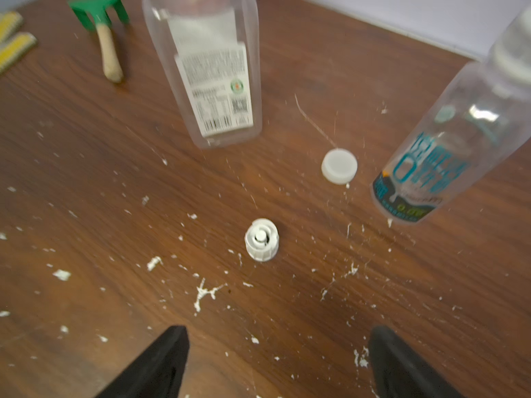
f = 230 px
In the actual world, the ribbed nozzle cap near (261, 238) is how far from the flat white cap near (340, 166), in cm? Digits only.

13.6

